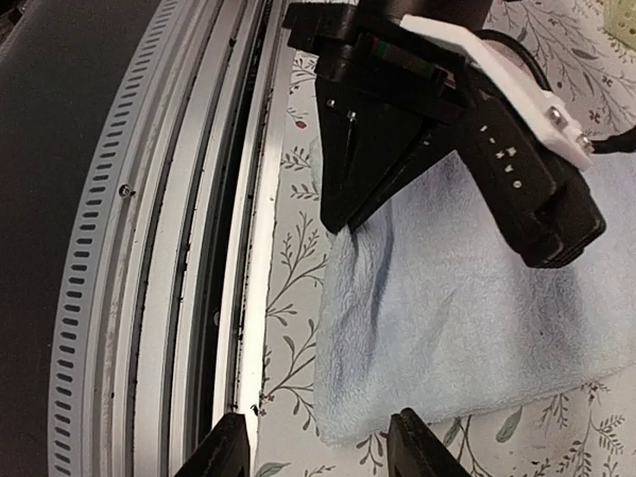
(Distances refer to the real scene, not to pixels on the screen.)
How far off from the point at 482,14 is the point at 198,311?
9.20 inches

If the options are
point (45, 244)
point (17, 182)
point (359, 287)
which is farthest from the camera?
point (17, 182)

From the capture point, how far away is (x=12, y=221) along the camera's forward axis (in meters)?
0.27

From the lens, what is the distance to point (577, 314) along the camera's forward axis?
0.18 m

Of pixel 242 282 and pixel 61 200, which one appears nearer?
pixel 242 282

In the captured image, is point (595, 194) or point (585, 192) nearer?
point (585, 192)

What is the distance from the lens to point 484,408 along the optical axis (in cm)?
17.9

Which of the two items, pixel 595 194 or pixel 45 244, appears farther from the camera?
pixel 45 244

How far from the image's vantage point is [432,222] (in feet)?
0.70

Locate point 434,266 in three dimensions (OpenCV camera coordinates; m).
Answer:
(0.069, 0.016, 0.206)

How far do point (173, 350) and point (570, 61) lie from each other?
41.9cm

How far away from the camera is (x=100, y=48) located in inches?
12.98

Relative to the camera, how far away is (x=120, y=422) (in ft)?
0.67

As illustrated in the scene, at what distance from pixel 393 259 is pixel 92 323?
8.50 inches

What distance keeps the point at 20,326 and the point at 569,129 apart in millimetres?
377

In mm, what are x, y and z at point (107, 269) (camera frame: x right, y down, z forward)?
(-156, 23, 238)

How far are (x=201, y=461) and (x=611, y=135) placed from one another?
0.35m

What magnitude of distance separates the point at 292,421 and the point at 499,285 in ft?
0.49

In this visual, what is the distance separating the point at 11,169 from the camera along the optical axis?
0.960 ft

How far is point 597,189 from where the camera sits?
21.0 centimetres

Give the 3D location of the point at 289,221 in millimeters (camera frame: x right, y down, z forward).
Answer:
(-19, -11, 236)

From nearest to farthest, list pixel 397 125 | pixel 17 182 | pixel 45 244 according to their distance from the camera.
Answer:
1. pixel 397 125
2. pixel 45 244
3. pixel 17 182

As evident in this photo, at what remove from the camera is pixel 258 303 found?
22.3 centimetres
